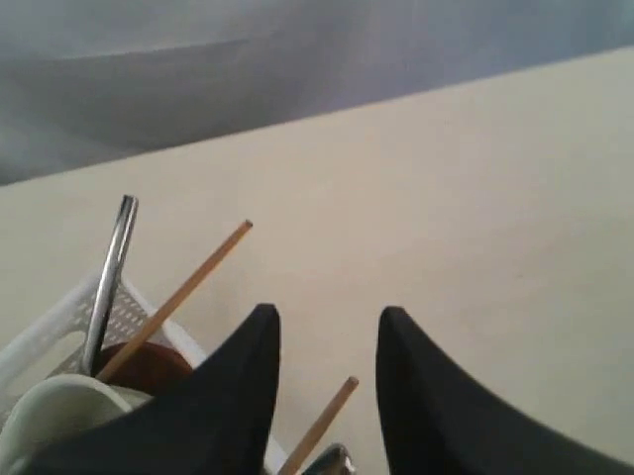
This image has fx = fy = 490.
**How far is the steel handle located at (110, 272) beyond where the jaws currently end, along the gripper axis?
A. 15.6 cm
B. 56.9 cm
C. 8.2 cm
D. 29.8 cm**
A

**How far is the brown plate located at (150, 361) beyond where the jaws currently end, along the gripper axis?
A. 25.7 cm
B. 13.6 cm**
B

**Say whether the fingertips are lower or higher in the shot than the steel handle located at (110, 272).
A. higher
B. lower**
B

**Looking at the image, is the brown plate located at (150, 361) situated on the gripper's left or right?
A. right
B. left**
B

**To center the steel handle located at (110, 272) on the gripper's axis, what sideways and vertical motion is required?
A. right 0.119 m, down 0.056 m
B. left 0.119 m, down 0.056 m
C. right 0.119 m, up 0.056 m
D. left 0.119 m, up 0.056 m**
B

